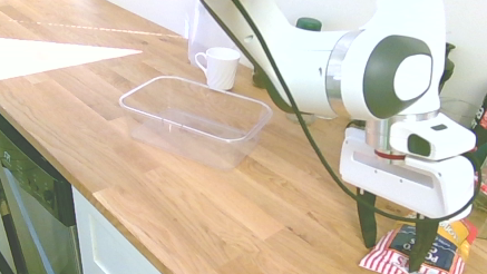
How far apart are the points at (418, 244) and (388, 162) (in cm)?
11.4
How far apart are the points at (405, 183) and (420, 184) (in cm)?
2.4
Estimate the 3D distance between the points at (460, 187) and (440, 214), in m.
0.039
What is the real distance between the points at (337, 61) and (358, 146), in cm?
19.5
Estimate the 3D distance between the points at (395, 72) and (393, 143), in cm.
12.0
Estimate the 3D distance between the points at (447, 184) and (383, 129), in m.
0.097
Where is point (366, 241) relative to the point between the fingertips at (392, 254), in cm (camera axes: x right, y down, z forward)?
-2.8, -1.6, 3.1
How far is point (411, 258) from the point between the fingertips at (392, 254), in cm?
4.8
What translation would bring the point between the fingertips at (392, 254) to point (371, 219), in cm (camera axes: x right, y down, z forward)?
-2.5, -4.9, 1.7
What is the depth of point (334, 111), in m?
0.483
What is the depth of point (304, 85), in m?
0.486
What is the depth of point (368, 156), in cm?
60.4
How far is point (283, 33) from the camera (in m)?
0.487
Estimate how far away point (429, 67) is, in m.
0.453
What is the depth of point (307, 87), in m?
0.484
